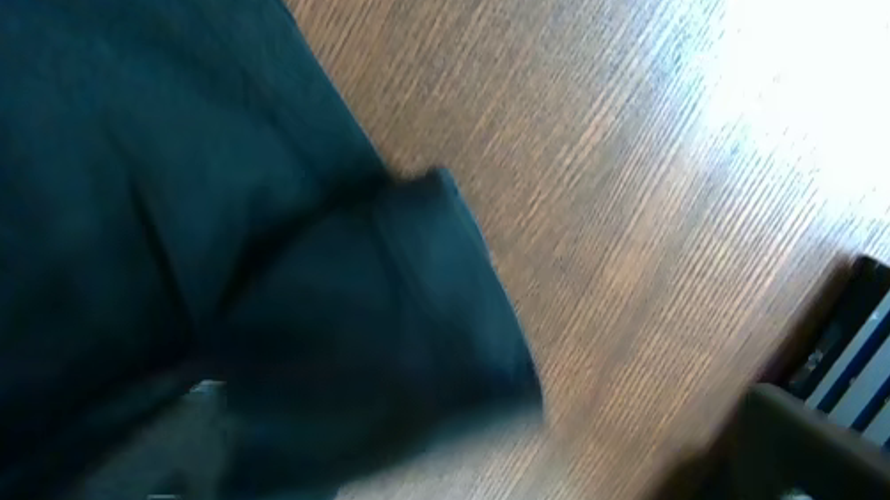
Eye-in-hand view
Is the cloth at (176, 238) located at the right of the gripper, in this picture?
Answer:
no
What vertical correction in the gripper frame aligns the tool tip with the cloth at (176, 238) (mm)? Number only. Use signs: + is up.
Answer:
-33
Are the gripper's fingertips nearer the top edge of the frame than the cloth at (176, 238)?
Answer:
no
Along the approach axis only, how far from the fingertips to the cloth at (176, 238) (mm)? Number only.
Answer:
121
